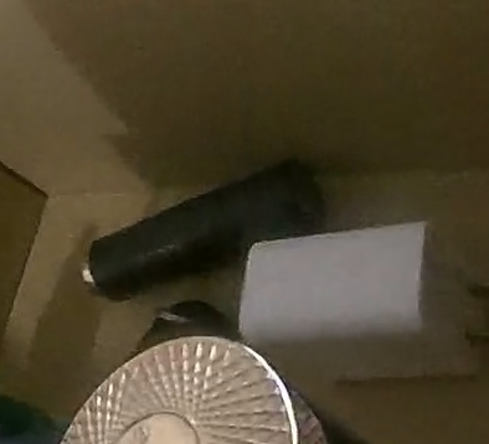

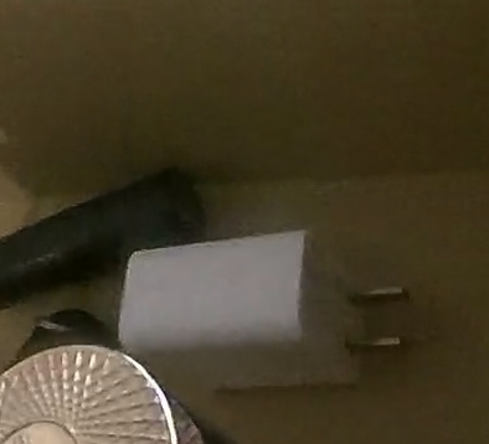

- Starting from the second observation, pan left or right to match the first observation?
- left
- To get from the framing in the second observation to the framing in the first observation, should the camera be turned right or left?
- left
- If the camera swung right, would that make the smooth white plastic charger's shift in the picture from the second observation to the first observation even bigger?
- no
